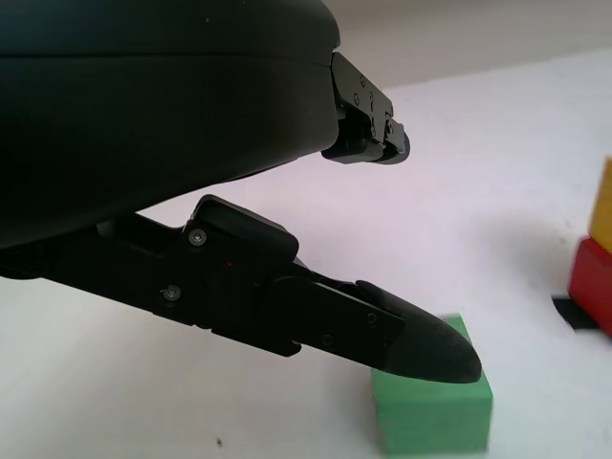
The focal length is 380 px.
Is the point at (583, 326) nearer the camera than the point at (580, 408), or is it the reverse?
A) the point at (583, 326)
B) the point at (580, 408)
B)

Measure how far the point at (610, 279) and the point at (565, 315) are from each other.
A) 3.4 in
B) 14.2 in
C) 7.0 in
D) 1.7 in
D)

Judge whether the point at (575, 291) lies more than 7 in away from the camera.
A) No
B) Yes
B)

